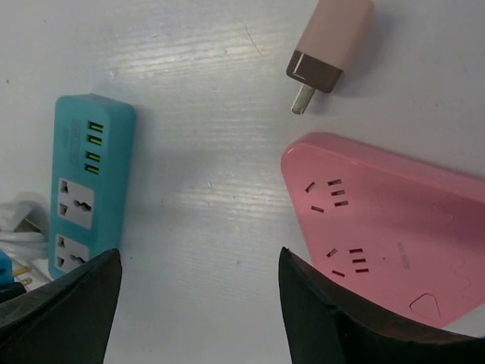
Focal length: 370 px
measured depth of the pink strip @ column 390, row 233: 19.4 cm
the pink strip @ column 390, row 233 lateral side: Right
